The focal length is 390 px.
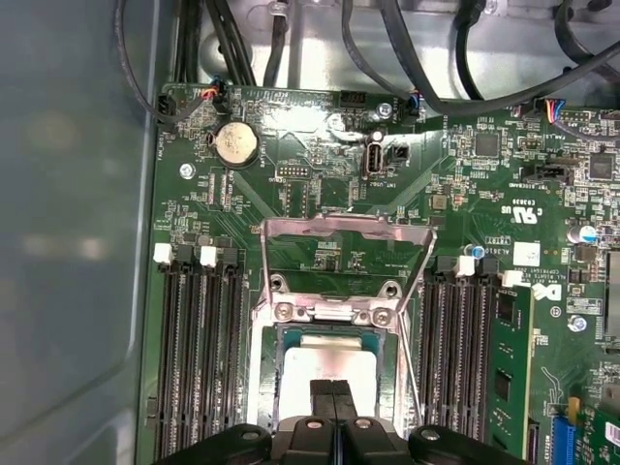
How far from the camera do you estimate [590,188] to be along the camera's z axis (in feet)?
0.620

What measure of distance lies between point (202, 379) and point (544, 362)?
16.6 centimetres

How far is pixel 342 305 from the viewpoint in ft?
0.594

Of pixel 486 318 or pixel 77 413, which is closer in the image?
pixel 77 413

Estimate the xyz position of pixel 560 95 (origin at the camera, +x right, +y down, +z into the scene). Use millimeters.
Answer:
(134, -75, 202)

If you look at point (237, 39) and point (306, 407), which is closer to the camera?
point (306, 407)

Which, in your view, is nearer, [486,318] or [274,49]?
[486,318]

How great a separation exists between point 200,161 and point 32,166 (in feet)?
0.275

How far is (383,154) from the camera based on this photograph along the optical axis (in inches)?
7.41

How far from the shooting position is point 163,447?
0.181 meters

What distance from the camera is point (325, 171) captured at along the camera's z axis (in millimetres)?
188

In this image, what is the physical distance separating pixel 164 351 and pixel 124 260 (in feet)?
0.157

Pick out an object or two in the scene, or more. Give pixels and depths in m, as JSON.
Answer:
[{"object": "motherboard", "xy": [320, 164], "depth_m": 0.188}, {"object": "case wall", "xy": [69, 242], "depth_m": 0.129}, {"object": "cpu", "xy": [305, 372], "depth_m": 0.177}]

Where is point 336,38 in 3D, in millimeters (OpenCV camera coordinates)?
(15, -106, 204)

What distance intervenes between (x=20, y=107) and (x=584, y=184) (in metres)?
0.233

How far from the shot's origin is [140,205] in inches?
7.09

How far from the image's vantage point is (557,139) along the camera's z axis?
0.190 m

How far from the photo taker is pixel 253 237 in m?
0.187
